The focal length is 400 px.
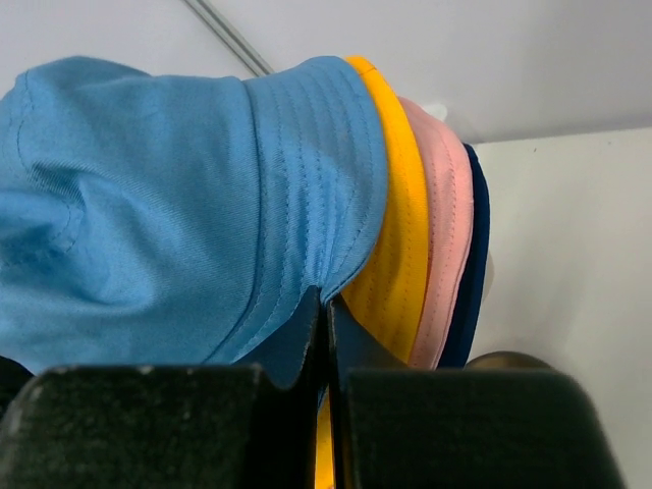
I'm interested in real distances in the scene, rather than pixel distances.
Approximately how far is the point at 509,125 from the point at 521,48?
0.147 m

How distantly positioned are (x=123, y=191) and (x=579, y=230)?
0.523 metres

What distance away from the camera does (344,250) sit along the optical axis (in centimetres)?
13.4

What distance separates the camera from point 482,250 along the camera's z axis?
0.150m

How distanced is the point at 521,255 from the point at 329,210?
0.462 m

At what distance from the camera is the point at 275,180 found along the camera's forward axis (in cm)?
14.6

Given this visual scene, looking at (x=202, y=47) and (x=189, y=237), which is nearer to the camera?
(x=189, y=237)

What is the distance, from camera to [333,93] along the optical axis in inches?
6.25

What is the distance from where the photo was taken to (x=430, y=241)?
0.483 ft

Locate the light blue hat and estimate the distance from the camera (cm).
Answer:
(173,204), 13.4 cm

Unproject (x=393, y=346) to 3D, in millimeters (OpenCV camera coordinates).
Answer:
(22, 35, 141)

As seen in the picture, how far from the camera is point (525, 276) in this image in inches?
19.98

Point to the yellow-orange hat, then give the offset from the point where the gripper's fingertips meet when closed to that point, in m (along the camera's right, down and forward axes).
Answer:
(393, 225), offset (0.024, -0.025, -0.004)

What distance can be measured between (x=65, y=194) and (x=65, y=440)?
0.131m

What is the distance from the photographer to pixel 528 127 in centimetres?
63.1

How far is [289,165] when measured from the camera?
5.78 inches

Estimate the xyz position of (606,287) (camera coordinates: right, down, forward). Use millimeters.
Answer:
(306, 45, 436)

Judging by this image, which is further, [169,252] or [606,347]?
[606,347]

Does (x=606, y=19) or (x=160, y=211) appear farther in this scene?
(x=606, y=19)
